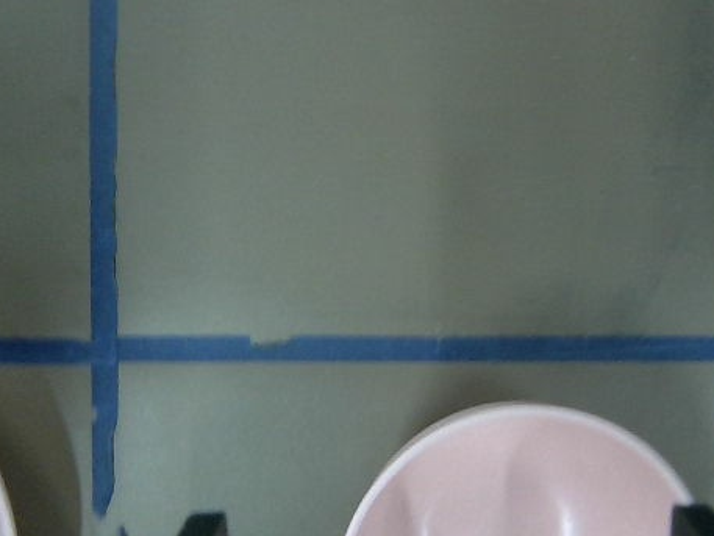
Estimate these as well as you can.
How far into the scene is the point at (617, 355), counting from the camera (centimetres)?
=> Maybe 27.3 centimetres.
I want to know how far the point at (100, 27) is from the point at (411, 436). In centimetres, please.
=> About 19.0 centimetres, straight-line.
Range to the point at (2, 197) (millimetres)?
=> It's about 272 millimetres away.
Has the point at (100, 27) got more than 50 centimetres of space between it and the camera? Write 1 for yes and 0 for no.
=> 0
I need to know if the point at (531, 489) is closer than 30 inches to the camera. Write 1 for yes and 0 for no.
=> 1
